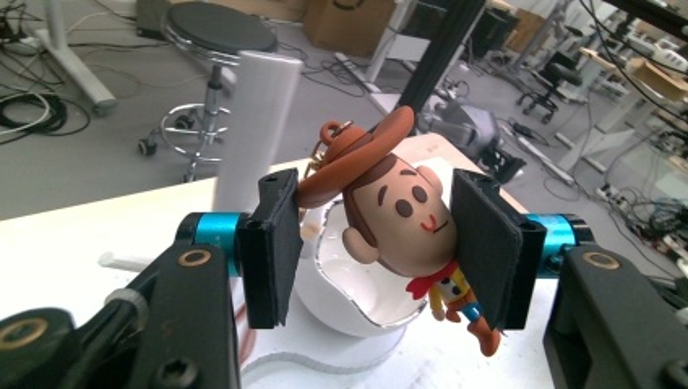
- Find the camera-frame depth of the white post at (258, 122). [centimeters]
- 12.4 centimeters
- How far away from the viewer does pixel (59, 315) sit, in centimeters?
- 5.6 centimeters
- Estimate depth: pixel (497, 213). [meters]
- 0.082 meters
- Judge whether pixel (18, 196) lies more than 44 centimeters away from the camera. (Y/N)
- Y
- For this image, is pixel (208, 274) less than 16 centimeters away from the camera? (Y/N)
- Y
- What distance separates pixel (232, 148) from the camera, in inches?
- 5.2 inches
